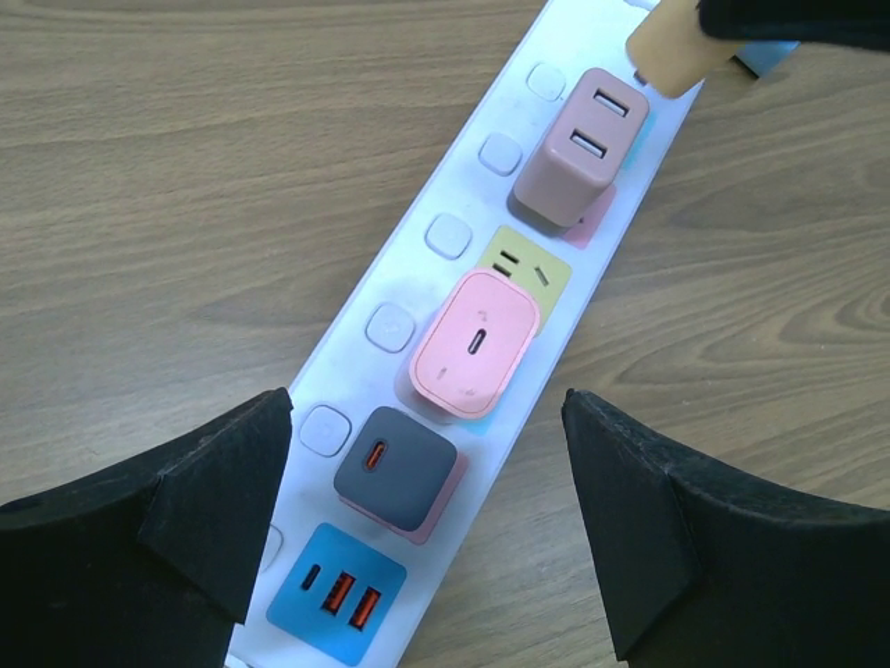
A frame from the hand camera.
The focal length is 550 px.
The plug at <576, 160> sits 88 mm from the gripper's fingertips.
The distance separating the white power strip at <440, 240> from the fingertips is 75 mm.
